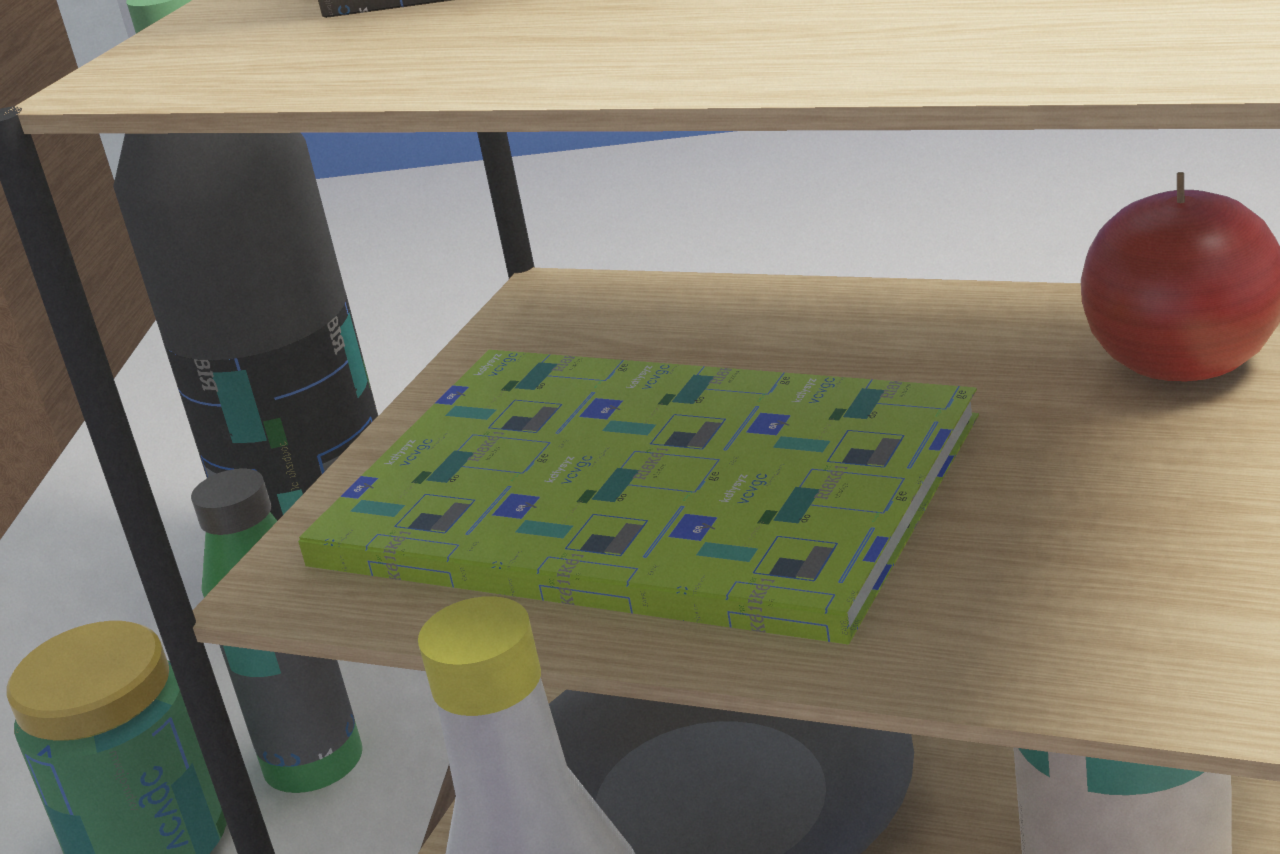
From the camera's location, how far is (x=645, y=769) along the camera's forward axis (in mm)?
782

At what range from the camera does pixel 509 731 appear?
0.499m

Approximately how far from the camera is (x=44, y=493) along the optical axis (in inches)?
43.29

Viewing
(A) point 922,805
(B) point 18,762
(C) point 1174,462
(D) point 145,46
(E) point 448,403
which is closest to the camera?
(D) point 145,46

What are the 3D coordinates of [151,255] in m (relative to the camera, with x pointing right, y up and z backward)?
(-0.217, 0.076, -0.836)

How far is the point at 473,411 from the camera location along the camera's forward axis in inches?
26.95

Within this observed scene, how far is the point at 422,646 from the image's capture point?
49.6cm

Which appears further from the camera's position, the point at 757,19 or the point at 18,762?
the point at 18,762

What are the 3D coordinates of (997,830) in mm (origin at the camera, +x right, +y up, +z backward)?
(137, -155, -723)

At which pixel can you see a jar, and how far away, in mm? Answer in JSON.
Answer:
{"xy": [113, 744], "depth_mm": 740}

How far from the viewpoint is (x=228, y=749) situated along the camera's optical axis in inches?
24.93

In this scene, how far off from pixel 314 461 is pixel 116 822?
0.655 feet

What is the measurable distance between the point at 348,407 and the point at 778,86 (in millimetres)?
479

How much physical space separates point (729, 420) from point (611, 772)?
203 millimetres

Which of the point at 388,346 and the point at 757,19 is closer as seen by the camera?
the point at 757,19

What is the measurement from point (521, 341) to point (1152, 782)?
295 mm

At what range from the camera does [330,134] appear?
146.0cm

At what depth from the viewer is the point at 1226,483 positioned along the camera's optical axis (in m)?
0.587
